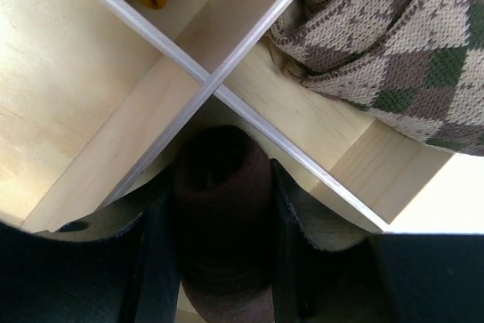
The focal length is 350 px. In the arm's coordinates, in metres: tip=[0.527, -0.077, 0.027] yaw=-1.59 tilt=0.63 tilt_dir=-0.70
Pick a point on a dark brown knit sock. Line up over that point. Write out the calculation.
Dark brown knit sock: pixel (221, 167)
Going straight down, the gripper lands at: (220, 153)
Error right in the picture ≈ -0.009 m
Error up in the picture ≈ 0.008 m (as if seen from straight overhead; perspective puts the point's pixel below the landing spot)
Picture right, in the arm's axes = (cos(yaw), sin(yaw)) = (cos(-1.59), sin(-1.59)) = (-0.019, -1.000)
Picture up, in the arm's axes = (-sin(yaw), cos(yaw)) = (1.000, -0.019)
Move = error right * picture right + error up * picture up = -0.009 * (-0.019, -1.000) + 0.008 * (1.000, -0.019) = (0.008, 0.009) m
Target = tip + move = (0.527, -0.077) + (0.008, 0.009) = (0.535, -0.068) m
Length of the move = sqrt(0.008^2 + 0.009^2) = 0.012 m
Lined up to begin with (within 0.02 m)? 0.012 < 0.02, so yes
